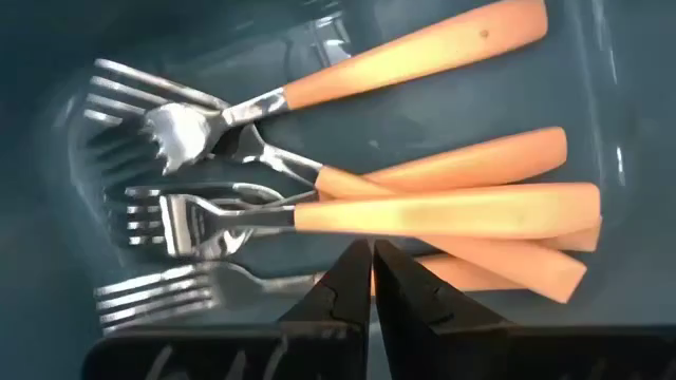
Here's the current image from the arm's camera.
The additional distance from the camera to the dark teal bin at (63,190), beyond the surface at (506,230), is 26 millimeters.
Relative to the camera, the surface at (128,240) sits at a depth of 153 millimeters.
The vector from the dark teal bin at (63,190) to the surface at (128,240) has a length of 33 millimeters.
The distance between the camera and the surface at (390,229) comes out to 123 millimeters.
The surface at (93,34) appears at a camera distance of 128 millimeters.
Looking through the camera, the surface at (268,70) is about 141 millimeters away.
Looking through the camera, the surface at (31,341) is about 149 millimeters away.
